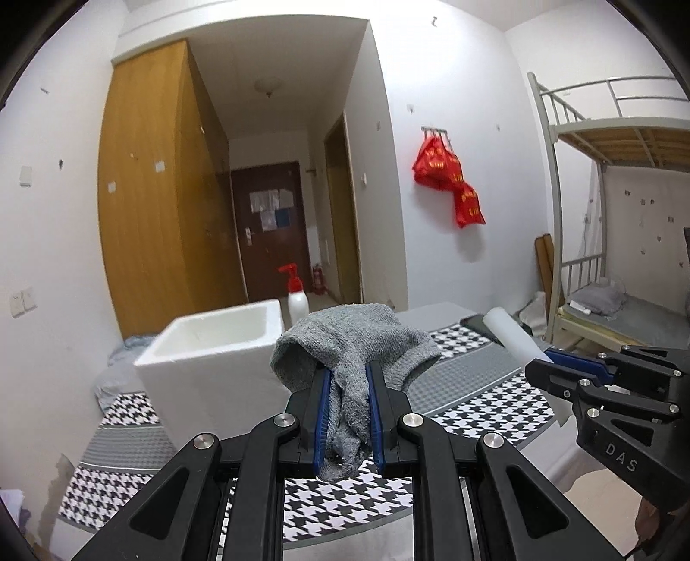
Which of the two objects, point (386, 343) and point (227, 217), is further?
point (227, 217)

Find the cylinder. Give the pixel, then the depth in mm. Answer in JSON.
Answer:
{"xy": [509, 337], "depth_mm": 164}

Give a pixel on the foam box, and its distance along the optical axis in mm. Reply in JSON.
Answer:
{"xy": [216, 350], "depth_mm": 239}

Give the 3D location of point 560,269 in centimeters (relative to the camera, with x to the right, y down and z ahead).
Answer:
(117.6, -17.1, 110.3)

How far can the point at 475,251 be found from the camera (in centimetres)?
165.9

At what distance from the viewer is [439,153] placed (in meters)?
1.316

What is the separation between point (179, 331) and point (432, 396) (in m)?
0.397

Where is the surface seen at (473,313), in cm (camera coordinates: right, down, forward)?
(34.5, 3.6, 66.5)

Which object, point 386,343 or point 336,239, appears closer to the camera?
point 386,343

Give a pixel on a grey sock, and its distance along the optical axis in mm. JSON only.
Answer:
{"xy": [354, 341], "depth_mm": 124}

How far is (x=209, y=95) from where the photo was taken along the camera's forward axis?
1.783 meters

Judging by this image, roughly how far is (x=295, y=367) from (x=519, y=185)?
7.571 ft

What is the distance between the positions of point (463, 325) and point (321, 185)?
306.6 cm

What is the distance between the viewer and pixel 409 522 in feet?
0.604

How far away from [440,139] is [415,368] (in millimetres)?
1664

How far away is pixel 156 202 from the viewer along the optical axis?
3.718ft

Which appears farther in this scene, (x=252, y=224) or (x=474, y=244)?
(x=252, y=224)

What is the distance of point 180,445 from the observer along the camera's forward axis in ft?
0.809

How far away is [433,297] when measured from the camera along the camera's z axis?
64.81 inches

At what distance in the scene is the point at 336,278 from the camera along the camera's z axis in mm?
3244
